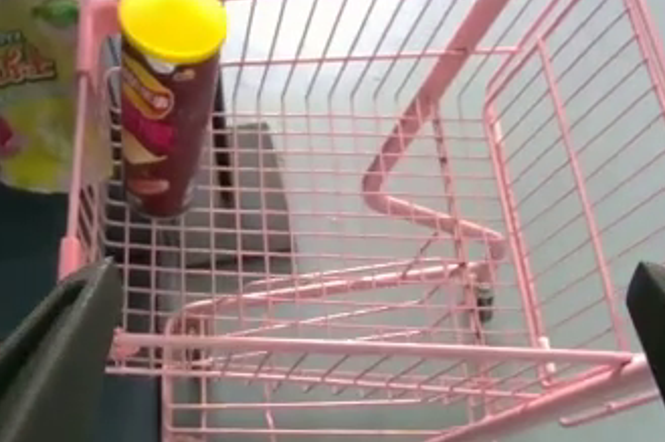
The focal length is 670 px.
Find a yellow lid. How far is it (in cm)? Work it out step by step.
Pixel: (172, 11)
Opposite edges: (120, 20), (225, 20)
Apparent size = 225 - 120 = 105 px
Actual size ≈ 6.6 cm
Distance = focal length * actual size / apparent size = 670 * 6.6 / 105 = 42.1 cm
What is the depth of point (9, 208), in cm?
69.9
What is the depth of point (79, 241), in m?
0.47
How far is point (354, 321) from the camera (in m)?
1.22
